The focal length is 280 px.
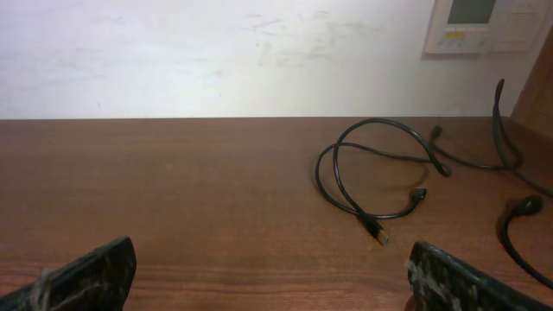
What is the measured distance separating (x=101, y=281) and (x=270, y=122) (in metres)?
0.532

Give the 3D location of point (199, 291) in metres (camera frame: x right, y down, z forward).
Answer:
(-0.070, 0.129, 0.262)

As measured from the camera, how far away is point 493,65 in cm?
57.1

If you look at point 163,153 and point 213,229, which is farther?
point 163,153

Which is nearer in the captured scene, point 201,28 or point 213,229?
point 213,229

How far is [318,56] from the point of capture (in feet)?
1.825

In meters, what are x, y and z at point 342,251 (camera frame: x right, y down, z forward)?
(0.074, 0.105, 0.302)

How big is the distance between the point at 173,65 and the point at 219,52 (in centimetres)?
9.7

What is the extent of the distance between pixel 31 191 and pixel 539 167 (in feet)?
2.544

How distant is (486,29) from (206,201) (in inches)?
23.79

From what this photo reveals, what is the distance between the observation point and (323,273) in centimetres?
27.9

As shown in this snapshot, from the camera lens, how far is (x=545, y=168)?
1.470ft

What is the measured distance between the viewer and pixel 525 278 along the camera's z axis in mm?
274

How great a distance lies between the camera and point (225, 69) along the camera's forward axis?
1.859 feet

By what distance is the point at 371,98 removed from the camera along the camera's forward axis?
1.980 ft

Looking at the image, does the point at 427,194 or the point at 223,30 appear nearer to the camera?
the point at 427,194

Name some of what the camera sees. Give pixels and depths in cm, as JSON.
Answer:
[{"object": "white wall panel", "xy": [488, 25], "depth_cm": 52.8}]

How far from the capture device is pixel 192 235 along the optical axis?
323 mm
